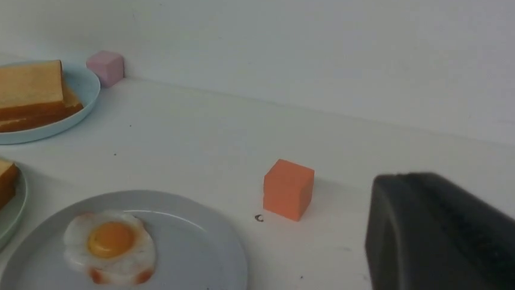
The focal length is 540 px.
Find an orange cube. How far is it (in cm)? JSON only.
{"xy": [288, 190], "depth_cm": 47.9}
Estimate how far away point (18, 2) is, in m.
0.77
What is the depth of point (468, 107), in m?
0.59
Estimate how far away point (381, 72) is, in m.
0.61
